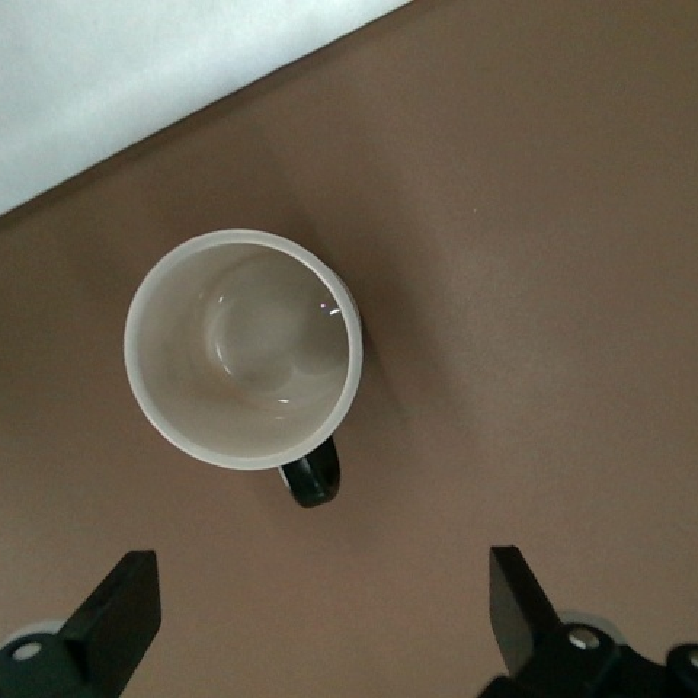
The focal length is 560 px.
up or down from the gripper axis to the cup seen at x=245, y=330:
up
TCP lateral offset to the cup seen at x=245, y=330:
0.052 m to the left
